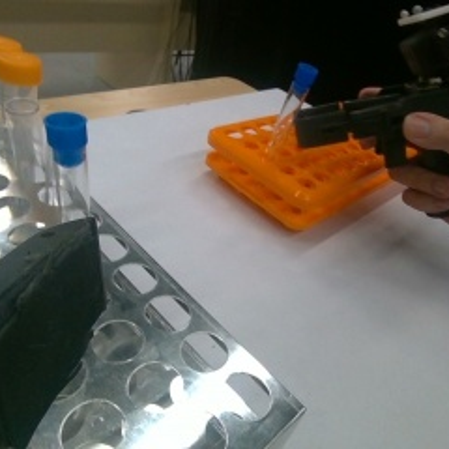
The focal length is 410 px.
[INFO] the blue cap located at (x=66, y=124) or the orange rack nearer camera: The blue cap
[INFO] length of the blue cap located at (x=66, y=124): 2.2 centimetres
